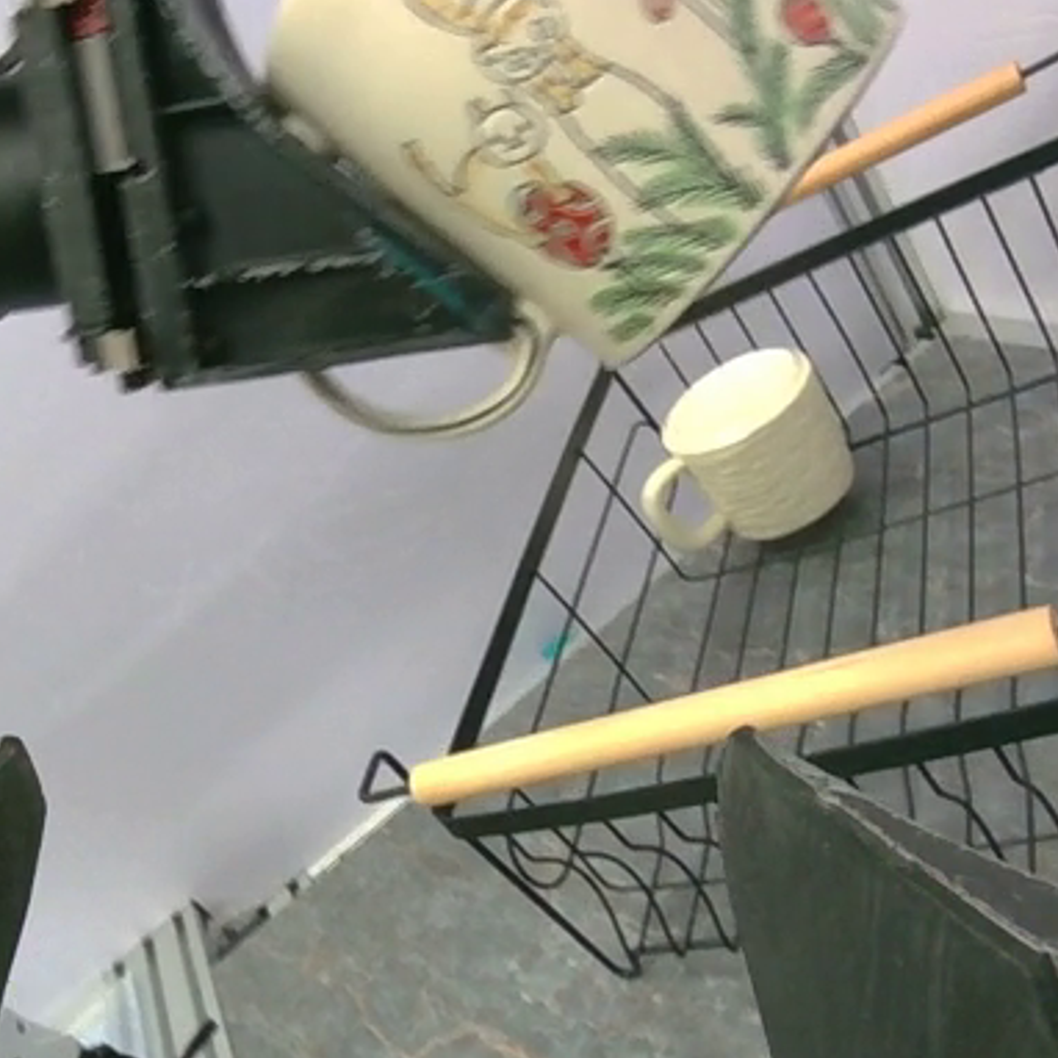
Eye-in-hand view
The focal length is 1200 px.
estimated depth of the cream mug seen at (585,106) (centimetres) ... 24.2
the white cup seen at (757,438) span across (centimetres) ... 13.1
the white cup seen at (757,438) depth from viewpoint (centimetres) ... 71.8
